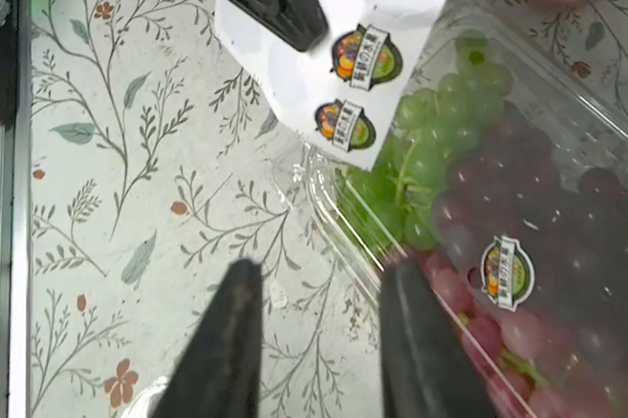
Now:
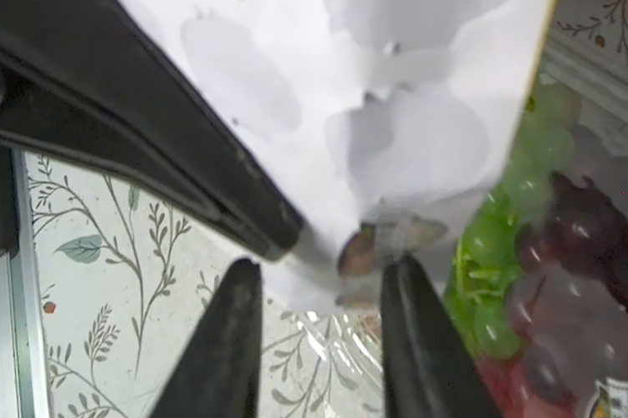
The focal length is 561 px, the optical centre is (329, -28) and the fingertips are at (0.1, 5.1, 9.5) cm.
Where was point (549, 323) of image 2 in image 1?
[464, 218]
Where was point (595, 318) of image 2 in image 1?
[498, 216]
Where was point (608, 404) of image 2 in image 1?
[499, 250]
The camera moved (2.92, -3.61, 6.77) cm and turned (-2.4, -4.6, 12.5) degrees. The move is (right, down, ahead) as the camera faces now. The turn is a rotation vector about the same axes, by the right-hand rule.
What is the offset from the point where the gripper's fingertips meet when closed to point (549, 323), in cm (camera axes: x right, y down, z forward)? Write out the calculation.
In image 1: (464, 218)
Lens distortion: small
Without the rotation = (464, 218) rotated by (2.4, 4.6, -12.5) degrees = (558, 157)
Disparity in y = 157 − 323 = -166 px
Pixels from centre = 157 − (-28) = 185 px
Depth = (focal length × move down − pixels from centre × move ahead) / disparity = (561 × (-3.61) − 185 × 6.77) / (-166) = (-2025.21 − 1252.45) / (-166) = -3277.66 / (-166) = 19.7 cm
Right of the camera ≈ 7.8 cm
Down from the camera ≈ 11.5 cm
Offset = (right, down, depth) − fingertips = (7.8, 11.5, 19.7) − (0.1, 5.1, 9.5) = (7.7, 6.4, 10.2) cm
Between the fingers? no
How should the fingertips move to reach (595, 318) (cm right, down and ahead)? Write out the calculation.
In image 1: (498, 216)
Lens distortion: small
Without the rotation = (498, 216) rotated by (2.4, 4.6, -12.5) degrees = (593, 148)
Disparity in y = 148 − 318 = -170 px
Pixels from centre = 148 − (-28) = 176 px
Depth = (focal length × move down − pixels from centre × move ahead) / disparity = (561 × (-3.61) − 176 × 6.77) / (-170) = (-2025.21 − 1191.52) / (-170) = -3216.73 / (-170) = 18.9 cm
Right of the camera ≈ 9.0 cm
Down from the camera ≈ 10.9 cm
Offset = (right, down, depth) − fingertips = (9.0, 10.9, 18.9) − (0.1, 5.1, 9.5) = (8.9, 5.8, 9.4) cm
Between the fingers? no
